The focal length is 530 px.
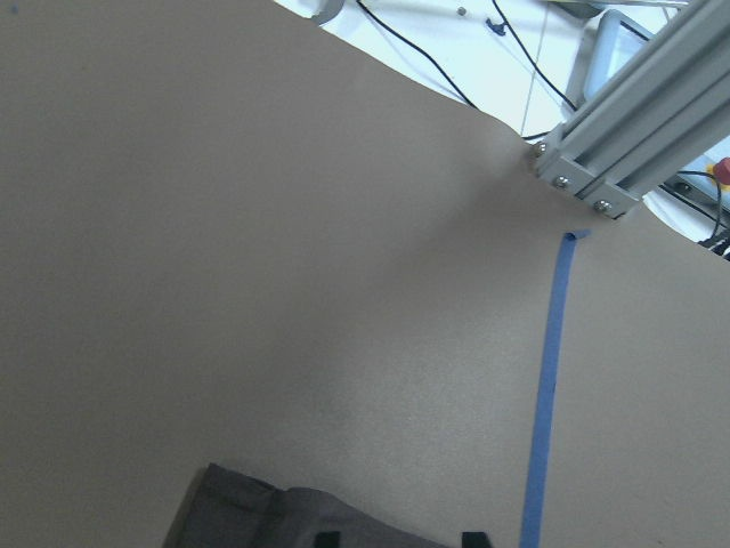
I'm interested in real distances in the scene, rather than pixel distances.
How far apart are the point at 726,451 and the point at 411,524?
0.662ft

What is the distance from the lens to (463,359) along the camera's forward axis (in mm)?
262

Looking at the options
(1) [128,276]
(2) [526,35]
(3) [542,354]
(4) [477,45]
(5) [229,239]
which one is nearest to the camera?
(1) [128,276]

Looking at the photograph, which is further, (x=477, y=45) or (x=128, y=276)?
(x=477, y=45)

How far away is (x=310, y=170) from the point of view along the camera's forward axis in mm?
281

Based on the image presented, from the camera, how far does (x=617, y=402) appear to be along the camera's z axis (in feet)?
0.936

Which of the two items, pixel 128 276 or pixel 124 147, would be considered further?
pixel 124 147

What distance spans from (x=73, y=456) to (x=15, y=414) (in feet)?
0.082

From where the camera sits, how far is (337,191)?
28.1 centimetres

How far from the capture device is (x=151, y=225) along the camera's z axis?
0.770 ft

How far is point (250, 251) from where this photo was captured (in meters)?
0.246

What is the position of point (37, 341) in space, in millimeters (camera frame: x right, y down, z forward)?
(-123, 24, 198)

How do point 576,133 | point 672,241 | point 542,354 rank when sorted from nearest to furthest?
point 542,354
point 576,133
point 672,241

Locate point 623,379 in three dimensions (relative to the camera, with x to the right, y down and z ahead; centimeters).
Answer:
(14.3, 5.7, 29.4)

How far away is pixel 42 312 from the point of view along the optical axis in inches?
7.99

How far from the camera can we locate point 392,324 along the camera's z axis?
25.6 centimetres

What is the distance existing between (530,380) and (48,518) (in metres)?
0.214

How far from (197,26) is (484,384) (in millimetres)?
248

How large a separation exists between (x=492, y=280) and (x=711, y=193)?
0.426 meters

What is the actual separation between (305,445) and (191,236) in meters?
0.105

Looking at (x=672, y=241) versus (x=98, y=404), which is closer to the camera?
(x=98, y=404)

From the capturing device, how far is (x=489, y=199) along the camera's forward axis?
12.57 inches

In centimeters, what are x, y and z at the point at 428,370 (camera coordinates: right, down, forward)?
(3.0, 4.4, 25.2)
